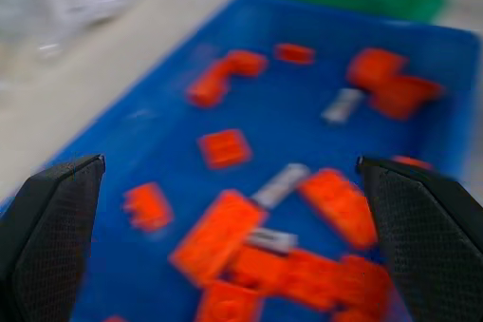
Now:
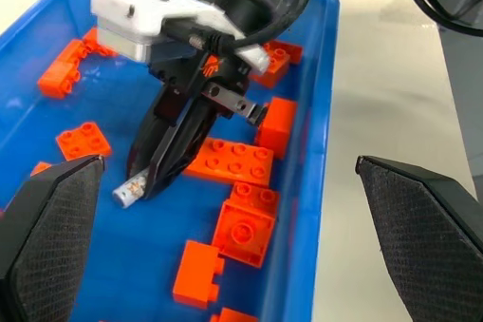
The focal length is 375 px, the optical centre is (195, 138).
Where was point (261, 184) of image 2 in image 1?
hidden
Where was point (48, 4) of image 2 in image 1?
[207, 28]
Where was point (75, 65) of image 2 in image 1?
[222, 79]
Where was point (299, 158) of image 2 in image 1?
hidden
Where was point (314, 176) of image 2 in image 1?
hidden
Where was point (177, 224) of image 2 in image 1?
[298, 228]
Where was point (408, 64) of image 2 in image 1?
out of view
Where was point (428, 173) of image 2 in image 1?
on the gripper
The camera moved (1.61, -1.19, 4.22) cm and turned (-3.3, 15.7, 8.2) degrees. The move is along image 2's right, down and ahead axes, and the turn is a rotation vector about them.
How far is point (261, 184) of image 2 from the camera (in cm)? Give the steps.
Match in image 1: hidden, so can't triangulate
Estimated depth ≈ 23.7 cm
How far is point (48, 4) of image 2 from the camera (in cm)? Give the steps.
Match in image 1: (207, 28)
Lens distortion: small
Without the rotation = (207, 28) rotated by (3.3, -15.7, -8.2) degrees = (83, 7)
Shift in x = 83 - 48 = 35 px
Pixels from centre = 83 - 195 = -112 px
Depth = (focal length · move right - pixels from centre · move ahead) / shift = (375 · 1.61 - (-112) · 4.22) / 35 = (603.75 - (-472.64)) / 35 = 1076.39 / 35 = 30.8 cm
